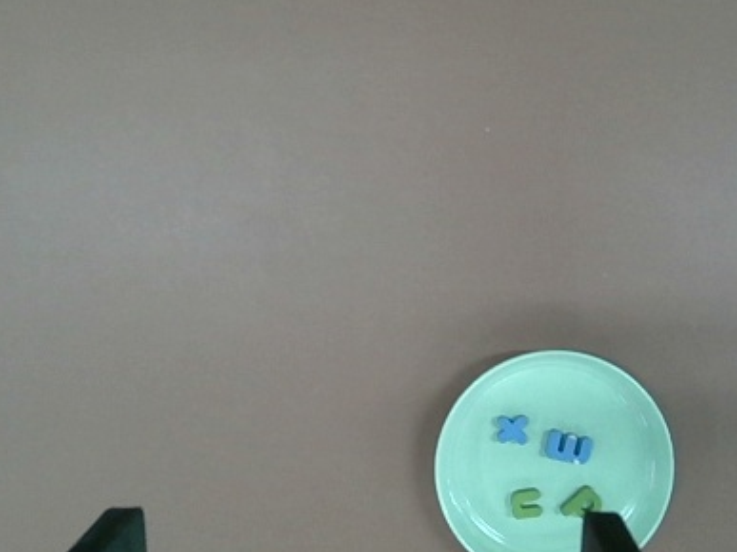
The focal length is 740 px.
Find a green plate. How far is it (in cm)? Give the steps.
Pixel: (499, 457)
Edge pixels: (450, 523), (655, 406)
Size in pixels = √((655 − 450)² + (523 − 406)²) = 236 px
Real size ≈ 19.8 cm
Depth = focal length × real size / size in pixels = 740 × 19.8 / 236 = 62.1 cm
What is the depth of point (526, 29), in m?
0.632
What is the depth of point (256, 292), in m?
0.633
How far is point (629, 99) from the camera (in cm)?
63.5
